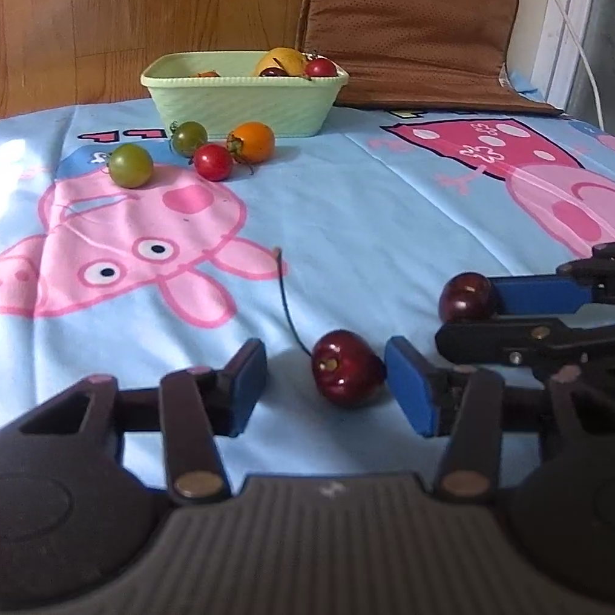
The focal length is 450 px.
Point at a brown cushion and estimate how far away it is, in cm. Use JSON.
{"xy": [416, 17], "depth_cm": 57.7}
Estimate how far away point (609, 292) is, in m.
0.175
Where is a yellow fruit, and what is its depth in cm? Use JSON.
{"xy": [289, 59], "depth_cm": 38.1}
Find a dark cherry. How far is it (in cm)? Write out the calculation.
Position in the image: (349, 373)
Edges: (317, 341), (371, 396)
Size in pixels = √((371 − 317)² + (396 − 341)²) = 77 px
Physical size ≈ 2.6 cm
Distance from the camera = focal length × physical size ÷ size in pixels = 450 × 2.6 ÷ 77 = 15.2 cm
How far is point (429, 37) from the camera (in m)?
0.604
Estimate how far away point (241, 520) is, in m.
0.051
